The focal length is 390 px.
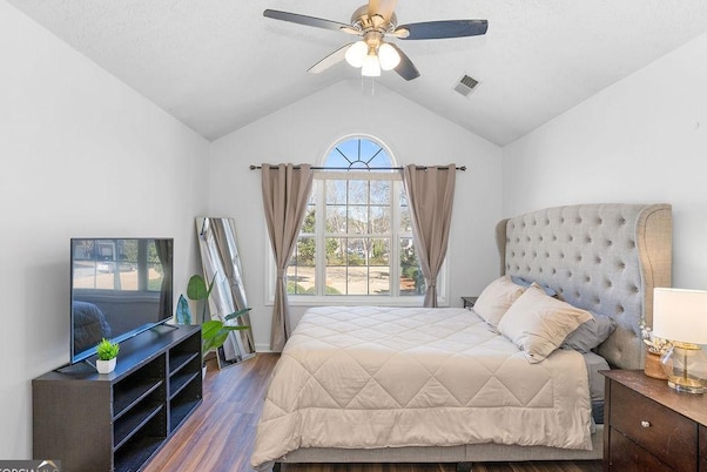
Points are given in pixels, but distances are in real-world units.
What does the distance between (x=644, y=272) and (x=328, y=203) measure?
3158 millimetres

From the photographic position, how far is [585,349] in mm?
2279

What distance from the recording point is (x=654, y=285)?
2.04 meters

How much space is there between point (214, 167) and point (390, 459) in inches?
138

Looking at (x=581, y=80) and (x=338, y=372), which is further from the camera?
(x=581, y=80)

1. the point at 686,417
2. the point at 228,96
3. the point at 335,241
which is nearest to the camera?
the point at 686,417

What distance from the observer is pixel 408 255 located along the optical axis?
4570 mm

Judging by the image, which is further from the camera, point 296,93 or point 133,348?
point 296,93

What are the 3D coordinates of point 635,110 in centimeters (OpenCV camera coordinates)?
(172, -76, 236)

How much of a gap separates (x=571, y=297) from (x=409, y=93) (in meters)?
2.63

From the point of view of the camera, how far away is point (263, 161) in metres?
4.42

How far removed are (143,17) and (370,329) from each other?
2329 mm

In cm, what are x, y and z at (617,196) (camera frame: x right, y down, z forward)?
(172, -26, 252)

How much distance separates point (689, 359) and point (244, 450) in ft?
7.83

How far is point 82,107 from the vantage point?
2.33 m

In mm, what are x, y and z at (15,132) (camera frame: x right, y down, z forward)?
(-1558, -481, 1850)

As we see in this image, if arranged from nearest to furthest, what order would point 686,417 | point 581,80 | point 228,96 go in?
point 686,417 → point 581,80 → point 228,96

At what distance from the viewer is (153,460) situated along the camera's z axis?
2.34 m

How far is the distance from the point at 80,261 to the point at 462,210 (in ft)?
11.8

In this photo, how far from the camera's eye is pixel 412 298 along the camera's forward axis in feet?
14.8

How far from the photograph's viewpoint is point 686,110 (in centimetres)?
199

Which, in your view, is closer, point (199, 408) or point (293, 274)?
point (199, 408)

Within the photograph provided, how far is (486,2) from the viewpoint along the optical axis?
2.30 metres
